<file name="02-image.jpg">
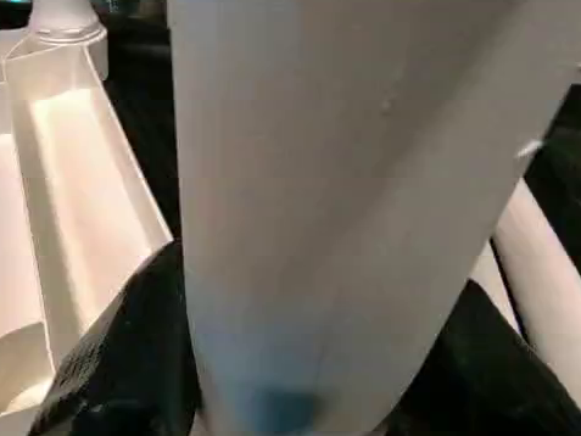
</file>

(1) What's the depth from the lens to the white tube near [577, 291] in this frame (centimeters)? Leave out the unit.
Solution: 20.1
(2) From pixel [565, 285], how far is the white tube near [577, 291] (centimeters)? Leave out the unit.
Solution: 0.5
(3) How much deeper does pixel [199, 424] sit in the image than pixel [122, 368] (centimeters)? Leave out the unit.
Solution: 2.4
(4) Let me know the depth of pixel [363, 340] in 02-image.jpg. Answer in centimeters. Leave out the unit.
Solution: 6.3
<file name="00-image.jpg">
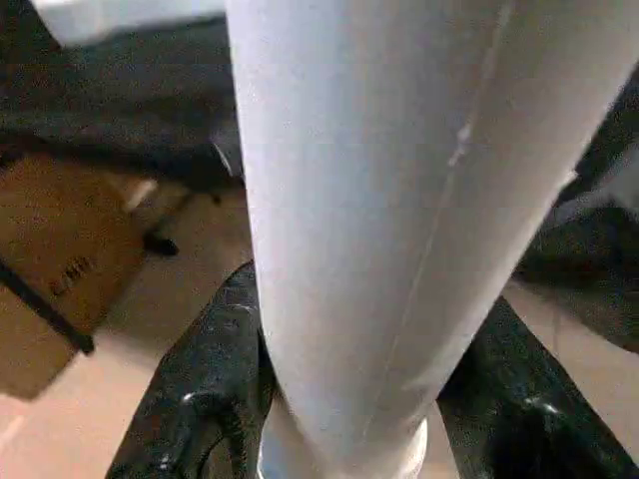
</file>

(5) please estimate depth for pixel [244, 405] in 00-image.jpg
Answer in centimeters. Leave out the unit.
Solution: 6.6
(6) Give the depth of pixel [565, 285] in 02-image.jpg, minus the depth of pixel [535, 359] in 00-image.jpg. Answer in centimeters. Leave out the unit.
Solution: 13.4
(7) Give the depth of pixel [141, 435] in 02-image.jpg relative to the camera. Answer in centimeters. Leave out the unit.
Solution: 6.1
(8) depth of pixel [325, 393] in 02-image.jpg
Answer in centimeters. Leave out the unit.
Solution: 7.1
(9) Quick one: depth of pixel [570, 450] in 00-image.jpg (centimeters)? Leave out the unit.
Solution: 6.0
